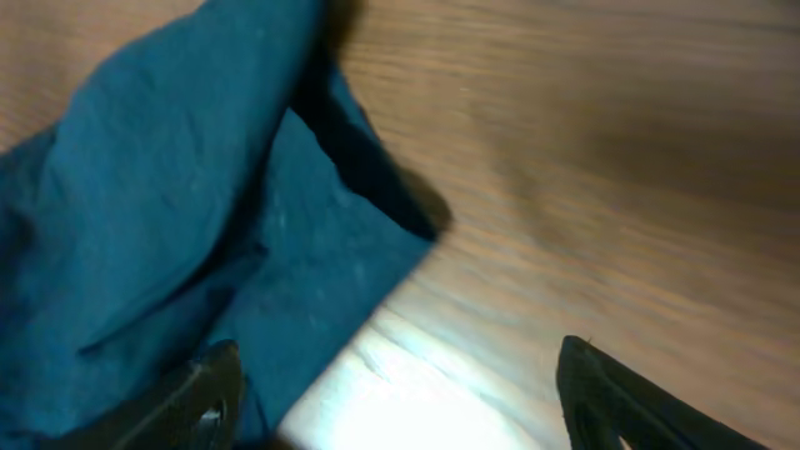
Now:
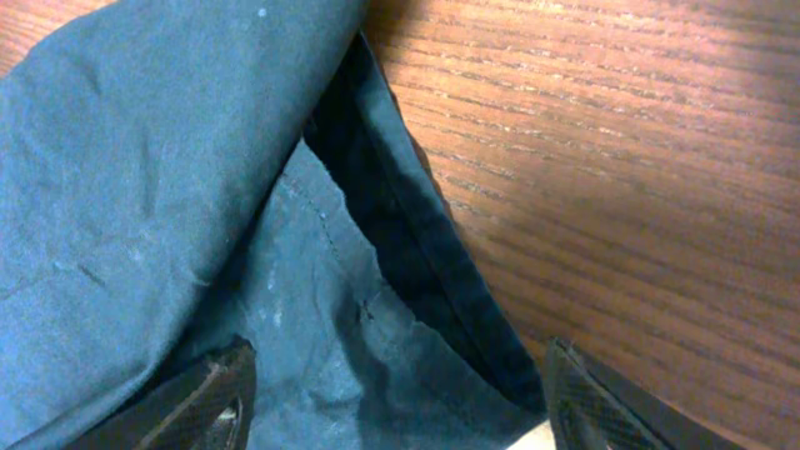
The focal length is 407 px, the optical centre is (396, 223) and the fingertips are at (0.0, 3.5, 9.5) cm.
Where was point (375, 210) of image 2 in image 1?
[337, 148]
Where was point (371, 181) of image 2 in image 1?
[335, 133]
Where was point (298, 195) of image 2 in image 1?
[289, 141]
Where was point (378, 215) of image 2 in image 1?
[337, 154]
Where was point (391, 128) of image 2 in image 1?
[345, 97]
